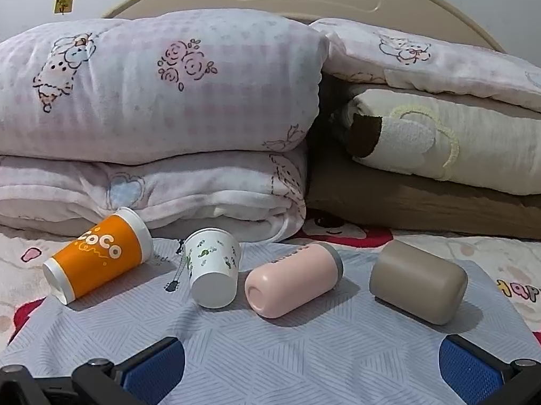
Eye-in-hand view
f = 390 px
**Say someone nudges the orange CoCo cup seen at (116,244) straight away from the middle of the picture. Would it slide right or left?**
left

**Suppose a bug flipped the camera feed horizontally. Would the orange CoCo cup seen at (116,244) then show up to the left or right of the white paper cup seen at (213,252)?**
right

